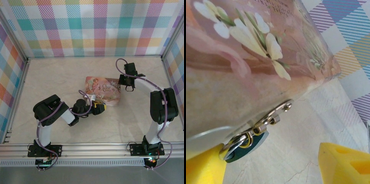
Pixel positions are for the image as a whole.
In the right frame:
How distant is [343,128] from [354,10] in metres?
0.39

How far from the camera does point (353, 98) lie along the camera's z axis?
607 mm

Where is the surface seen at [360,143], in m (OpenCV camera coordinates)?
(0.201, 0.126, 0.417)

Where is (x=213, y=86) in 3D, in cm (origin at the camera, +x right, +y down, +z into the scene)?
(-2.4, -0.2, 6.1)

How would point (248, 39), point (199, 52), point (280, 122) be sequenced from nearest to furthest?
point (199, 52) → point (248, 39) → point (280, 122)

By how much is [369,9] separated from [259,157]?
0.57 metres

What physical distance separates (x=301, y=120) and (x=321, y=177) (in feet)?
0.24

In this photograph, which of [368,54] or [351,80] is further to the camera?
[351,80]

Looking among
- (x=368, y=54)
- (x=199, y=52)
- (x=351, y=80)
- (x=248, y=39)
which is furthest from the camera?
(x=351, y=80)

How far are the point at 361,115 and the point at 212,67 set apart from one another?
0.64 m

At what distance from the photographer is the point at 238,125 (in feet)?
0.23

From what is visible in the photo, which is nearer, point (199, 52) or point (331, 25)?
point (199, 52)

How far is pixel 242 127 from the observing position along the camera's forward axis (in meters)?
0.08

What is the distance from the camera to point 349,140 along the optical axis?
36.4 cm

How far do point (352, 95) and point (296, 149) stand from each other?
1.582ft

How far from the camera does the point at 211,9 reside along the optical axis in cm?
7.3

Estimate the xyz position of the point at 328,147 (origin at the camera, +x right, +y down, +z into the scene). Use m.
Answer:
(0.025, 0.027, 0.083)

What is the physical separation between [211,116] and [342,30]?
601 millimetres

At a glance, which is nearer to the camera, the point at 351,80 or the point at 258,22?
the point at 258,22

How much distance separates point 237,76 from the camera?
7.0cm

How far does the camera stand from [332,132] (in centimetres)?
31.0

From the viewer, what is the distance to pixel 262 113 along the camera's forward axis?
0.270ft

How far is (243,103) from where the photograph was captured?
71 millimetres
